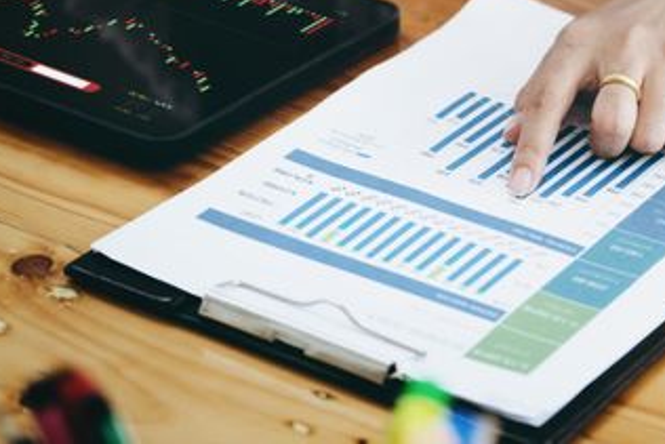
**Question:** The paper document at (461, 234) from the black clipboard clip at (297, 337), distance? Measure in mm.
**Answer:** About 99 mm, straight-line.

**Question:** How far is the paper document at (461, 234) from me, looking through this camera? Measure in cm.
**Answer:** It's 92.0 cm away.

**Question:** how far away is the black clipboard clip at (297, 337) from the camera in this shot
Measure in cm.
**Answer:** 85.2 cm or so.

